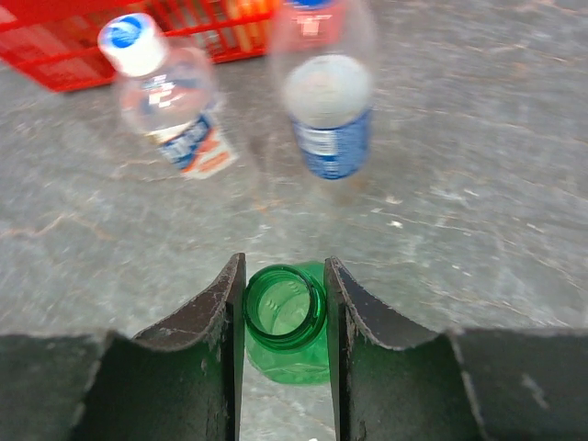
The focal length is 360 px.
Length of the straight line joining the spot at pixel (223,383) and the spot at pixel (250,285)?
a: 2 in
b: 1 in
a
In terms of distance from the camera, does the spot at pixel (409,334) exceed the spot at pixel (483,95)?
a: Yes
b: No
b
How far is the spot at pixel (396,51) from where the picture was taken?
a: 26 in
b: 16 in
b
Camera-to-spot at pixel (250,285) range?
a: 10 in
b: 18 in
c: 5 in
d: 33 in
c
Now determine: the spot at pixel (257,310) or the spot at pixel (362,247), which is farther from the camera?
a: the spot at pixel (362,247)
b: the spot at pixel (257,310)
a
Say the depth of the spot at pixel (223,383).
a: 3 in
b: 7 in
a
